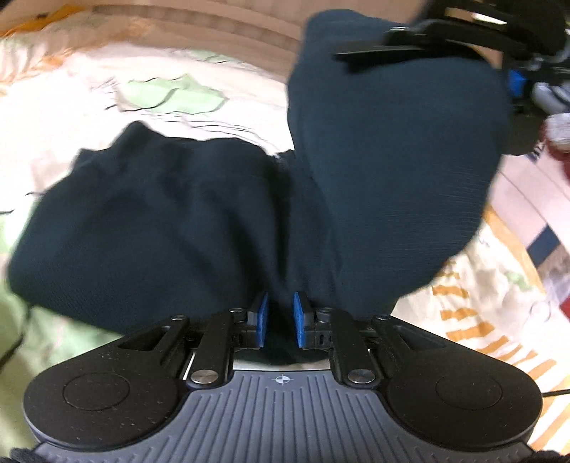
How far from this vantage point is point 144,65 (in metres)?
0.478

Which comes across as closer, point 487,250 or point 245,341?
point 245,341

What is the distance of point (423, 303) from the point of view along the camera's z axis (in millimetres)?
247

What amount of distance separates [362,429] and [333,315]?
0.056 m

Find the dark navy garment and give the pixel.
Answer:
(159, 221)

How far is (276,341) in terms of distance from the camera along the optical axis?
0.130 meters

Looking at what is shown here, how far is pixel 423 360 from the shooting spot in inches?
2.42

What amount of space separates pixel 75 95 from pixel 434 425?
52.4 centimetres

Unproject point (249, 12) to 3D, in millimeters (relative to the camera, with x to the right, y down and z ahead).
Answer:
(-146, -1017, 864)

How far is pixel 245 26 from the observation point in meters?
0.933

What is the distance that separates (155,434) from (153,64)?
0.713 m

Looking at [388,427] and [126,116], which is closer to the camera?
[388,427]

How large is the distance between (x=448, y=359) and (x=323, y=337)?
50 mm

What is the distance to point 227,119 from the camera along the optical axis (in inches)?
15.98

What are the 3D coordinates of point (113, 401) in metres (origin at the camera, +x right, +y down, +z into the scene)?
(-0.040, 0.038, 0.044)

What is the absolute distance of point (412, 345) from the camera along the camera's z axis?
7.5 centimetres

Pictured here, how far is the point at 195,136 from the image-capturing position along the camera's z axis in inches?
13.01

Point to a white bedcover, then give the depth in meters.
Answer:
(107, 107), 0.292 meters

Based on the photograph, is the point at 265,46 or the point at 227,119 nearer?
the point at 227,119
